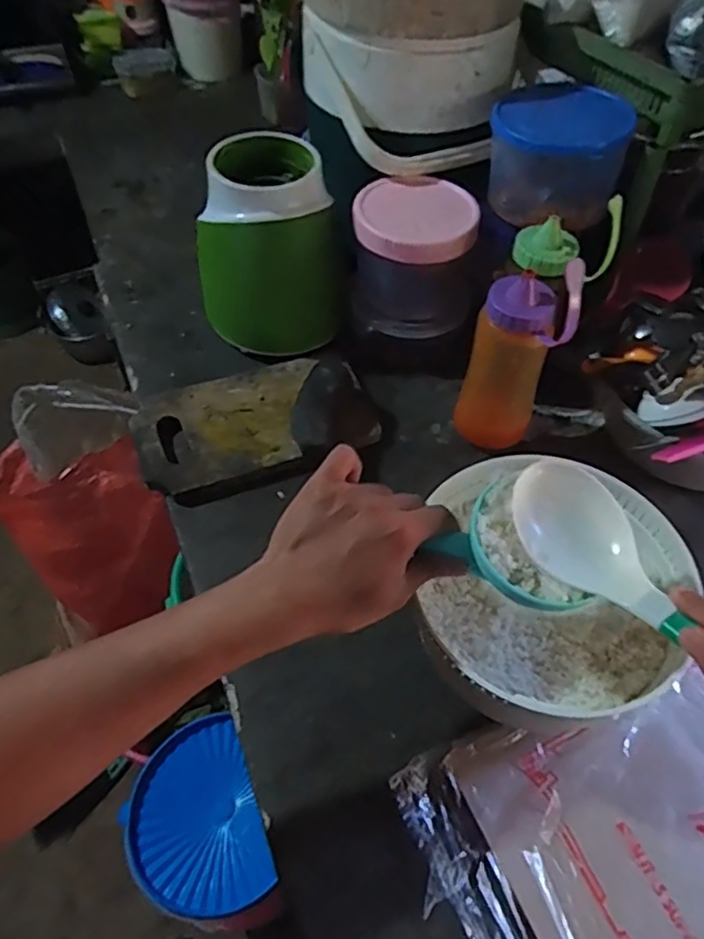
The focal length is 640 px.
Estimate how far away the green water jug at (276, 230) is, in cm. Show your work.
Opposite edges: (261, 130), (273, 357)
Actual size ≈ 23.8 cm
Size in pixels = sqrt((273 - 261)^2 + (357 - 130)^2) = 227 px
Distance = focal length * actual size / size in pixels = 640 * 23.8 / 227 = 67.1 cm
